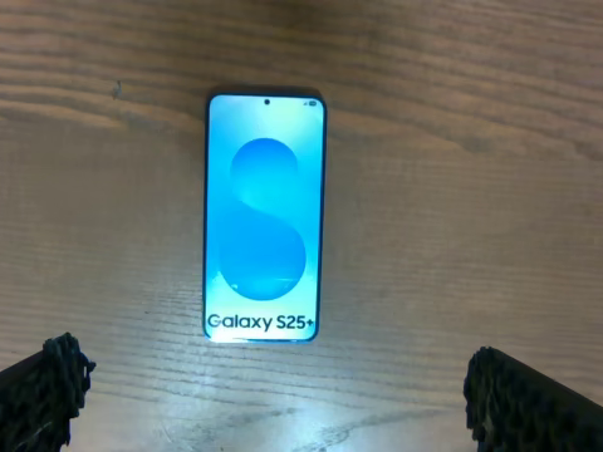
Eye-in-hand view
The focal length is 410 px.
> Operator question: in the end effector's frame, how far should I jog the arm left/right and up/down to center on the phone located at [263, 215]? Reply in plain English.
Aligning the claw with the phone located at [263, 215] in gripper coordinates takes 0.8 centimetres to the left and 3.4 centimetres down.
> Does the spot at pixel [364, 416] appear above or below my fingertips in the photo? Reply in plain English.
The spot at pixel [364, 416] appears below the fingertips in the photo.
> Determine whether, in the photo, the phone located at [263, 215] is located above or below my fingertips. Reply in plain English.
The phone located at [263, 215] appears above the fingertips in the photo.
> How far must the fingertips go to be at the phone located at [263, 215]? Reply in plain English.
Measured from the fingertips, the phone located at [263, 215] is 16.6 centimetres away.
